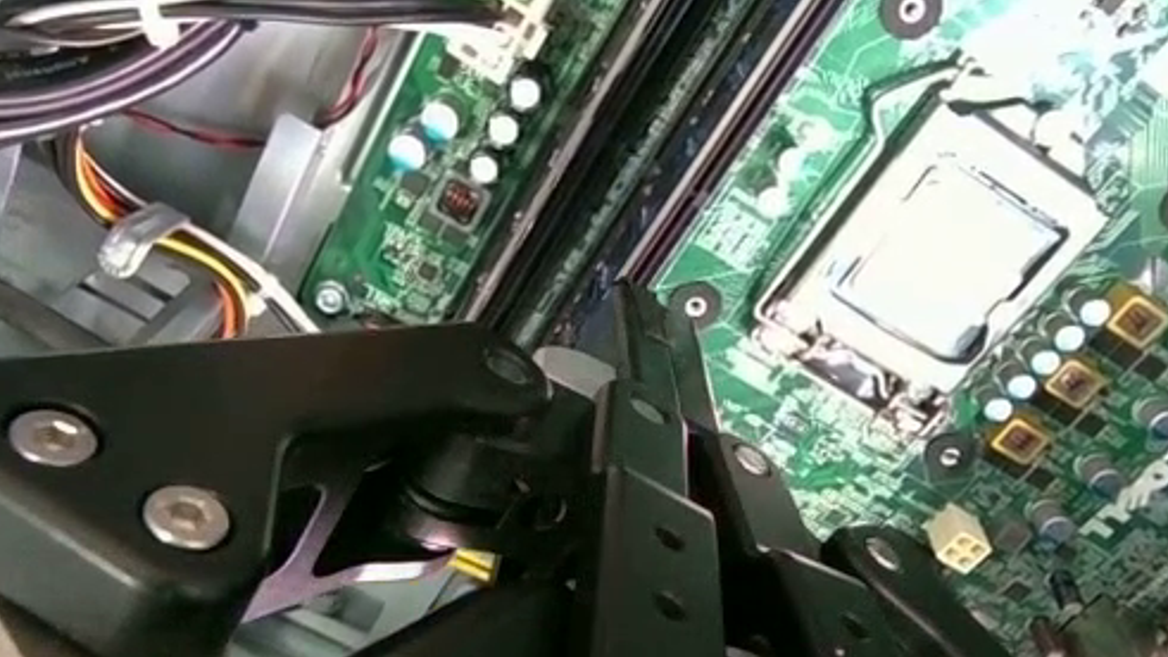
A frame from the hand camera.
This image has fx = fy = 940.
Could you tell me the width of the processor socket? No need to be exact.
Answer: 6 cm
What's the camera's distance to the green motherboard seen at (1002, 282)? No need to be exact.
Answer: 20 cm
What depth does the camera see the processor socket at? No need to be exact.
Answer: 20 cm
